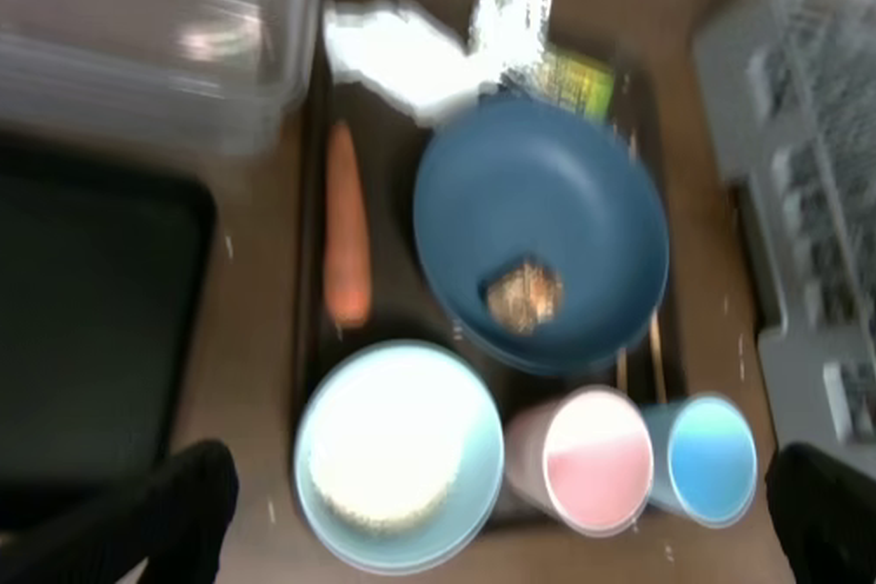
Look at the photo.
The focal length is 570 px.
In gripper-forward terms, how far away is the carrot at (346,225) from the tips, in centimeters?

Close to 26 centimeters.

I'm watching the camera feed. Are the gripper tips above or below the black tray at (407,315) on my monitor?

The gripper tips appear below the black tray at (407,315) in the picture.

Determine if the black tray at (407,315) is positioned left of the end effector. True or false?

true

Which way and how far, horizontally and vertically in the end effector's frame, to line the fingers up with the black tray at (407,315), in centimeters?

Move the gripper 7 centimeters to the left and 12 centimeters down.

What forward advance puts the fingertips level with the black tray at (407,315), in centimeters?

Still 26 centimeters.

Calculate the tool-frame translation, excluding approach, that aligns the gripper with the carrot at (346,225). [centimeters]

To center the carrot at (346,225) on the tool axis, the gripper moves 10 centimeters to the left and 6 centimeters down.

